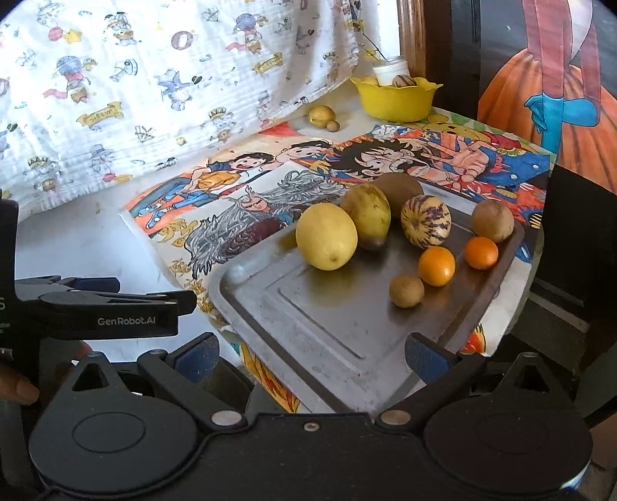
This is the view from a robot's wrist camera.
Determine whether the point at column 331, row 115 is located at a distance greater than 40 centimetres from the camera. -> yes
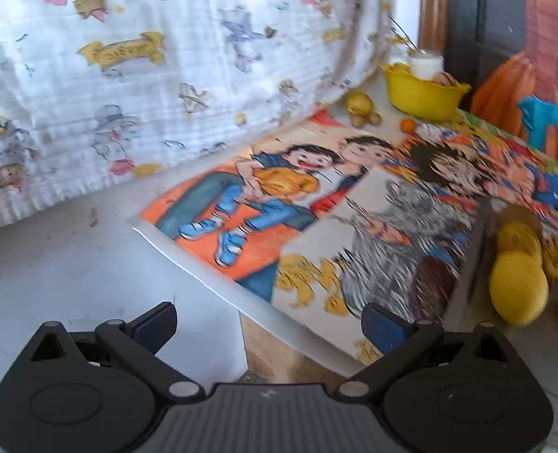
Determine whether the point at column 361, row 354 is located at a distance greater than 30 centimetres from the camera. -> no
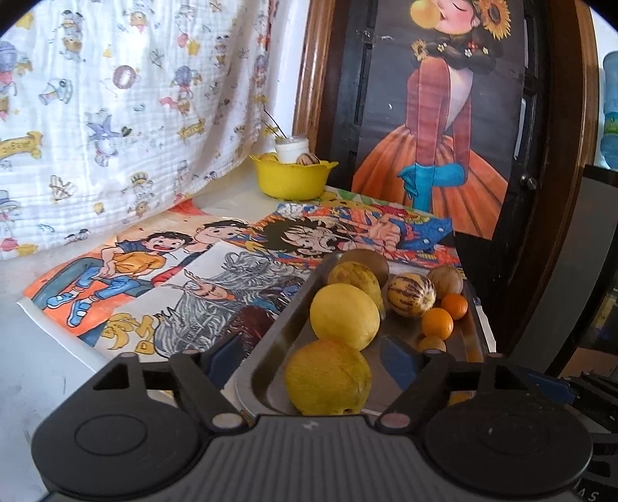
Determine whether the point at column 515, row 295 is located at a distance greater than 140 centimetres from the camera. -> no
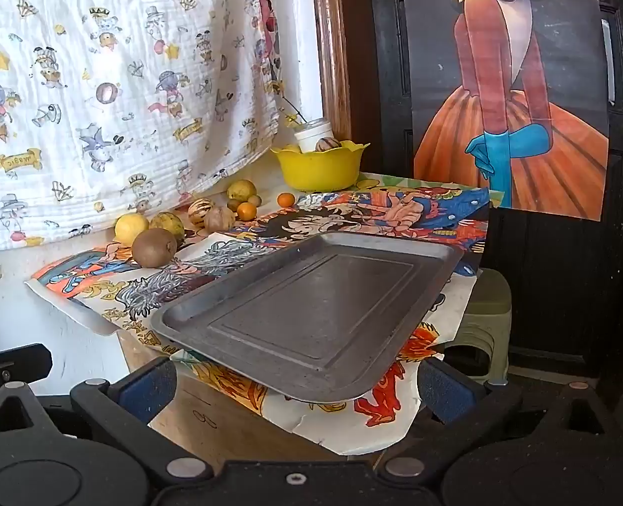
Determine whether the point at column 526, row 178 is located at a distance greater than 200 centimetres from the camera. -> no
